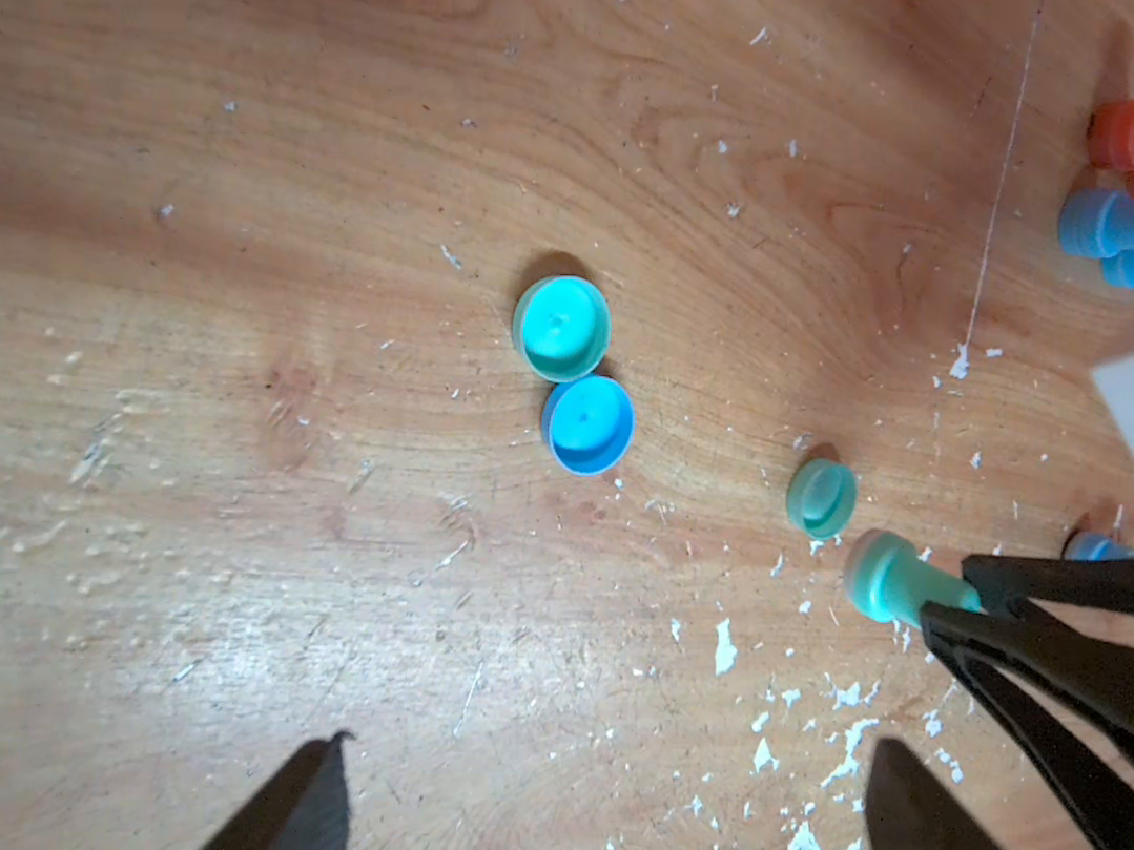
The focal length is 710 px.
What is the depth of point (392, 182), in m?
0.167
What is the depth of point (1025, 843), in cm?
38.8
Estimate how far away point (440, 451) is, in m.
0.186
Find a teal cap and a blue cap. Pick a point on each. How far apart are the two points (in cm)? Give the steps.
Teal cap: pixel (563, 309), depth ≈ 19.1 cm
Blue cap: pixel (592, 418), depth ≈ 20.3 cm
Gap in the image plane ≈ 2.9 cm
Depth gap = 20.3 - 19.1 = 1.2 cm
Distance = √(gap in the image plane² + depth gap²) = √(2.9² + 1.2²) = 3.1 cm
